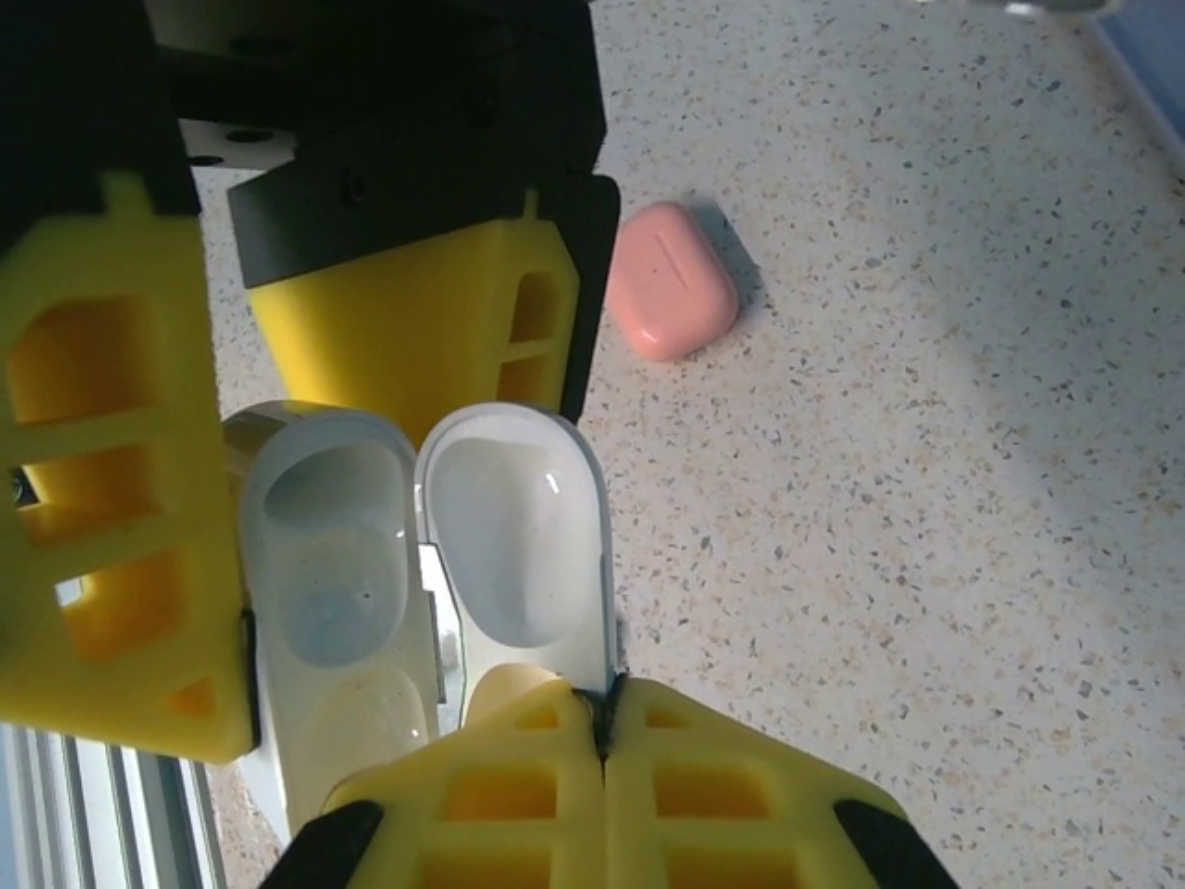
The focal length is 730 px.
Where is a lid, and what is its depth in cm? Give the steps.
Position in the image: (515, 528)
Endpoints: (503, 405), (528, 661)
Apparent span = sqrt((528 - 503)^2 + (661 - 405)^2) = 257 px
Actual span: about 3.0 cm
Depth = focal length * actual span / apparent span = 730 * 3.0 / 257 = 8.5 cm
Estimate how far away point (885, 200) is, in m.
0.264
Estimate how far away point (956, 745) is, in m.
0.225
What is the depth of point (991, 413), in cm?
23.8
